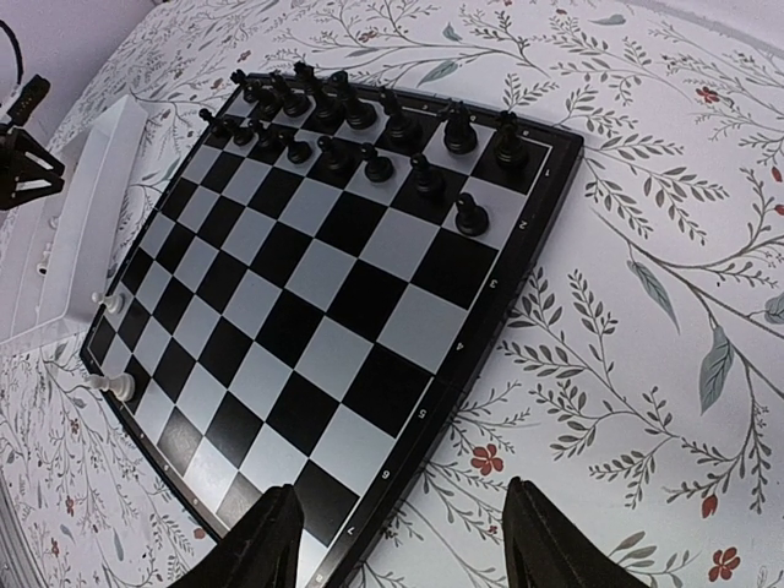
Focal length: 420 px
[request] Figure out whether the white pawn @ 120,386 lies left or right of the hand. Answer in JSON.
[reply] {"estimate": "left"}
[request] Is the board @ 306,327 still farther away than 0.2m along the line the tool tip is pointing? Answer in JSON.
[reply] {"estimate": false}
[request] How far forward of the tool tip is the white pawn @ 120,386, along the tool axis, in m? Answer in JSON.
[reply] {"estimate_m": 0.122}
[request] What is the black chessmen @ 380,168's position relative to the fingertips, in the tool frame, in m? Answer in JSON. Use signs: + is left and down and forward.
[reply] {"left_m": 0.008, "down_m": -0.054, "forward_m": 0.162}
